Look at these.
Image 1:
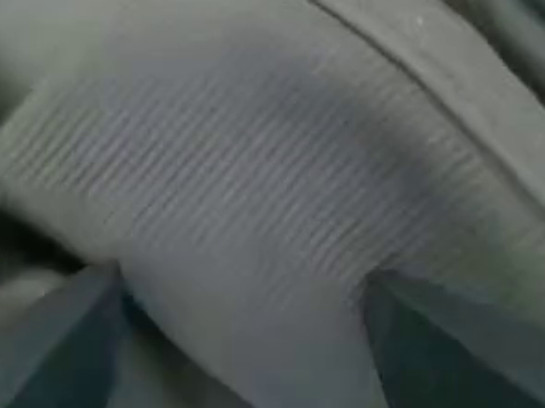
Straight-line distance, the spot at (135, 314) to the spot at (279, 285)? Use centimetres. Approximately 2.8 centimeters.
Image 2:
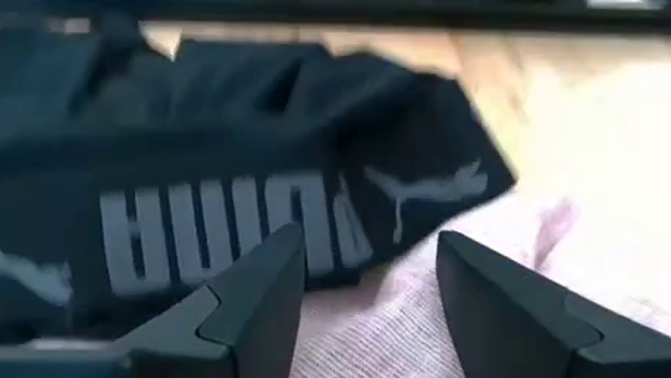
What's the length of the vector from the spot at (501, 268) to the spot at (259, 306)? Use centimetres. Approximately 4.4 centimeters.
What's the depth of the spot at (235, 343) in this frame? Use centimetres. Approximately 6.1 centimeters.
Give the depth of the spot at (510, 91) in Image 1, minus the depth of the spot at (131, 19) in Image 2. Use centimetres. -15.7 centimeters.
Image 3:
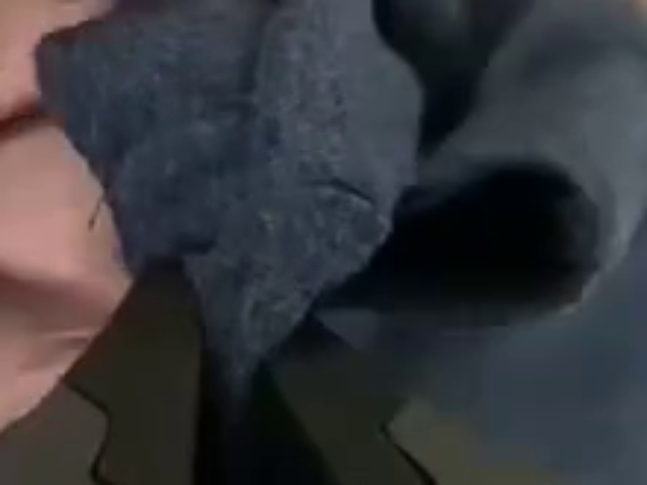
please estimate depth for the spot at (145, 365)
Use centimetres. Approximately 8.1 centimeters.
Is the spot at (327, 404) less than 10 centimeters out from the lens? Yes.
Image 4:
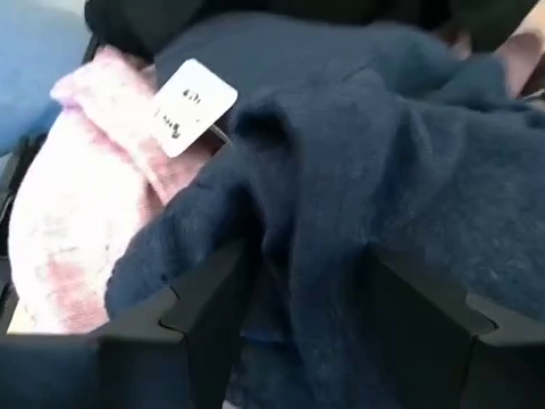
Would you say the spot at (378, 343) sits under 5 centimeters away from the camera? No.
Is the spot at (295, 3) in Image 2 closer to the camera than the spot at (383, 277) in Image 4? No.
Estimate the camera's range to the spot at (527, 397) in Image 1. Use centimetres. Approximately 6.9 centimeters.
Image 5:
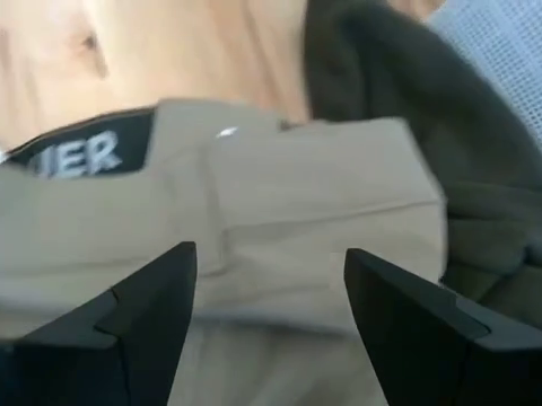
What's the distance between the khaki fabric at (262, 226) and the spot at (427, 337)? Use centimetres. Approximately 11.0 centimeters.
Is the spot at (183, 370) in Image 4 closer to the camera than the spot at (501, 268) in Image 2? Yes.
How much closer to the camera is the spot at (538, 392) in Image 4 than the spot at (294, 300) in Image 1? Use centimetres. 5.7 centimeters.
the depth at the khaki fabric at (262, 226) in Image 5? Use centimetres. Approximately 17.6 centimeters.
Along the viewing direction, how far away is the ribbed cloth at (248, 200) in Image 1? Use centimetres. Approximately 10.1 centimeters.
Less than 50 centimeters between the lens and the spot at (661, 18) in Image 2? Yes.
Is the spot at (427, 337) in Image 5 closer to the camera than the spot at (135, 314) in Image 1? Yes.
